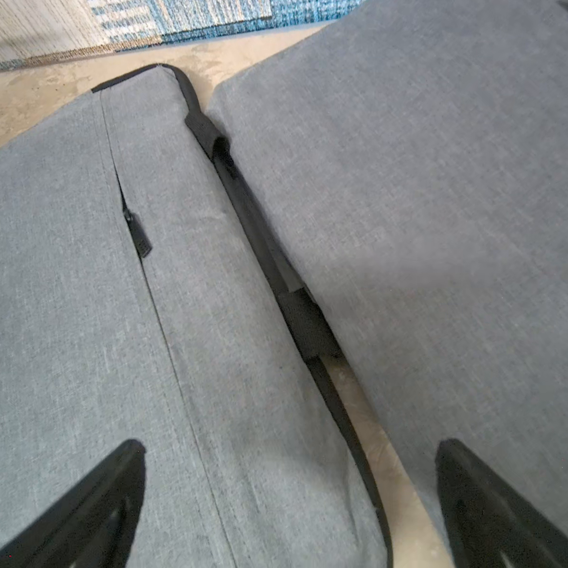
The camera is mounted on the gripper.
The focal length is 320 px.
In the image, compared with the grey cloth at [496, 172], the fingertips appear lower.
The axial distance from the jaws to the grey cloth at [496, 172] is 11.8 cm.
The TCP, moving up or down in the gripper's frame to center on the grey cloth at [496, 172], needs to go 6.0 cm up.
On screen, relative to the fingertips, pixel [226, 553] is lower.
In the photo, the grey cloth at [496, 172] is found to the right of the gripper.
